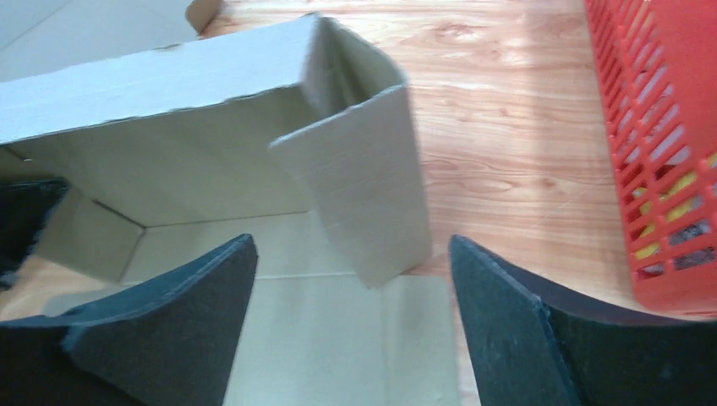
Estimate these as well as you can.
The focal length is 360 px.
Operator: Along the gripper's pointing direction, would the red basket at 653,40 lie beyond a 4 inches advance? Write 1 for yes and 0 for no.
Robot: 1
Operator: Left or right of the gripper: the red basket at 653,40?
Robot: right
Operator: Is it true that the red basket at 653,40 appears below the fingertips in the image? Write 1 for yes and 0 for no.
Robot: 0
